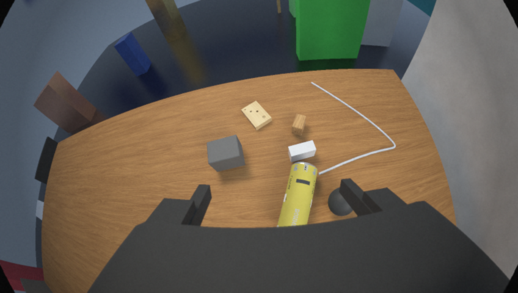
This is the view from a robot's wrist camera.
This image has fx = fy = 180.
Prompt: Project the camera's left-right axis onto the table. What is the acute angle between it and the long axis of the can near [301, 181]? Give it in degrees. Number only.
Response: 74

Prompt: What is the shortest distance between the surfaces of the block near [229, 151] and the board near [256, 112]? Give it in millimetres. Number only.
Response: 52

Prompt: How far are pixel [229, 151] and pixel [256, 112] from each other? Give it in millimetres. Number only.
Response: 138

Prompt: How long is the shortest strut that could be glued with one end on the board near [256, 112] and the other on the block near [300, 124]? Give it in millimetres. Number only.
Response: 57

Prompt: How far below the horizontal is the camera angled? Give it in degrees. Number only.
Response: 63

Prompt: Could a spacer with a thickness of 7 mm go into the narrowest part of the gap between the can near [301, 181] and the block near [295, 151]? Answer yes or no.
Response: Yes

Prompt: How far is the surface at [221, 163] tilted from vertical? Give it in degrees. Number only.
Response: 1

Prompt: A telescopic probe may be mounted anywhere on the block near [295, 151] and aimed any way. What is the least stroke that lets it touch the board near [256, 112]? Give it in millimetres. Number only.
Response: 94

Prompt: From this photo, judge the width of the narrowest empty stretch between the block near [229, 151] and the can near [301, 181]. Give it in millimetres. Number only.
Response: 101

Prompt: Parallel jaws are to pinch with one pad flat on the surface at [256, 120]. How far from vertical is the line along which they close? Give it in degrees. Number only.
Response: 0

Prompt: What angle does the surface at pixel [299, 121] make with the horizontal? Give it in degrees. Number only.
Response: 0

